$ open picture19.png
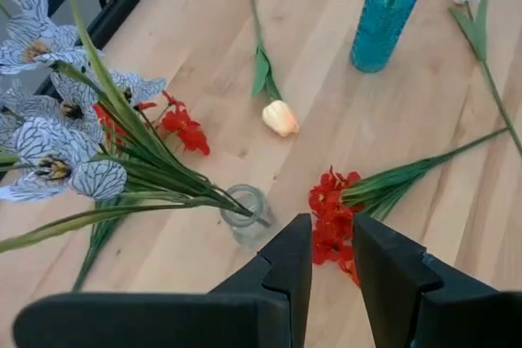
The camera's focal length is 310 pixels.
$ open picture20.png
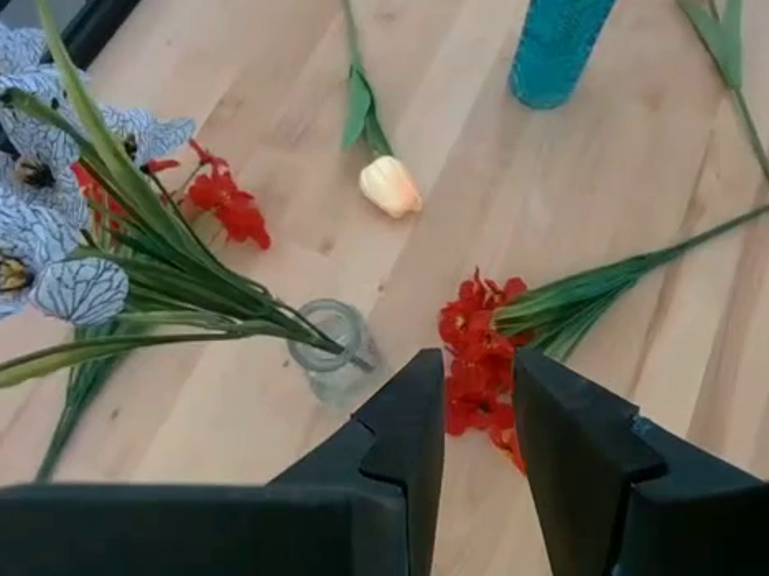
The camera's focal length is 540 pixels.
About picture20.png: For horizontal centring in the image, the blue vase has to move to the left.
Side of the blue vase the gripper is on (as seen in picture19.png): left
